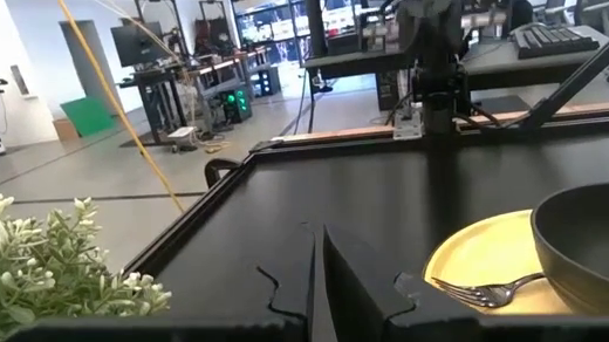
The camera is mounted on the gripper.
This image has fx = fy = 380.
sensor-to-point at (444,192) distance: 52 centimetres.
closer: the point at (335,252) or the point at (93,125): The point at (335,252).
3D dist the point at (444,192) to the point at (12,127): 676 centimetres.
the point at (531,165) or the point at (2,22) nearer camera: The point at (531,165).
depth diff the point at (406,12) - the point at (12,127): -495 centimetres.
